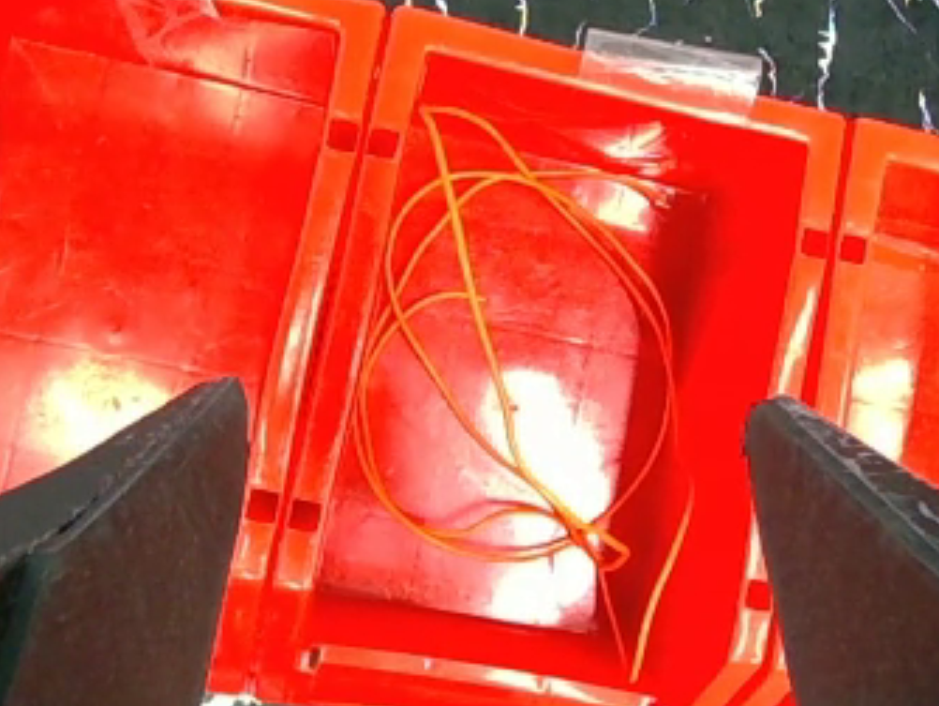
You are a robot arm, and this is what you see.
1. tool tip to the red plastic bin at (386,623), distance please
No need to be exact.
18 cm
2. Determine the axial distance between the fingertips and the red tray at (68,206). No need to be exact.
14 cm
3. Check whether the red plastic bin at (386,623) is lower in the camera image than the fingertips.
Yes
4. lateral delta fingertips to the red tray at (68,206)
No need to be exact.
Left by 13 cm
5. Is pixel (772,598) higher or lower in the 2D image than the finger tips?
Lower
